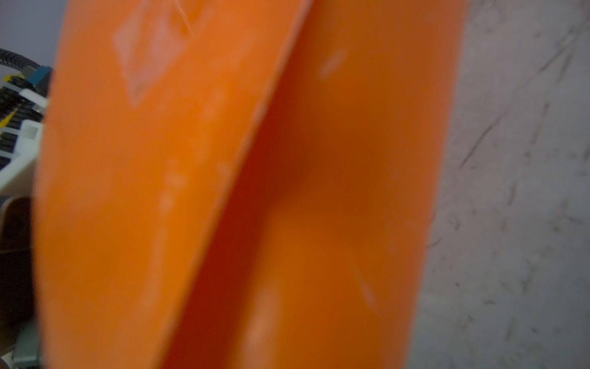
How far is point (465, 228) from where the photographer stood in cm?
7.8

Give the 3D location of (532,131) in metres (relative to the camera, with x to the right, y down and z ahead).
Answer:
(0.084, -0.015, 0.072)

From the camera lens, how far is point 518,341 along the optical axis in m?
0.07

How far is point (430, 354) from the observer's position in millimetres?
79

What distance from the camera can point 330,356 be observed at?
8.4 centimetres

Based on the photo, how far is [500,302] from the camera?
0.07m

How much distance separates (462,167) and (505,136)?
1.6 centimetres

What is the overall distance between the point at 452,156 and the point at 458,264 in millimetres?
39

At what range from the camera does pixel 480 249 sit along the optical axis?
0.247ft

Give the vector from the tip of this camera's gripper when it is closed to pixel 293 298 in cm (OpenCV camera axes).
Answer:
(0.2, -0.6, -1.2)

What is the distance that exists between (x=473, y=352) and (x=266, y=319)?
0.244 feet

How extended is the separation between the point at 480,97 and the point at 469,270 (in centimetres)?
6.2

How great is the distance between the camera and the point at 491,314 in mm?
72

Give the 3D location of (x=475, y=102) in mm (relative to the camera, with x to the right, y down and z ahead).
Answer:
(72, -28, 80)

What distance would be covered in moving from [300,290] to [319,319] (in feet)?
0.05

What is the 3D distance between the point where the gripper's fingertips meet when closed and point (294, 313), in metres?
0.01

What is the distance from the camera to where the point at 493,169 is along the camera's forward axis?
0.08 meters

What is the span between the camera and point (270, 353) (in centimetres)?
6.0

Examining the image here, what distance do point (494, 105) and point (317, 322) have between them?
104 millimetres

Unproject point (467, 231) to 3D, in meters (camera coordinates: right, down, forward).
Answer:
(0.066, 0.019, 0.078)
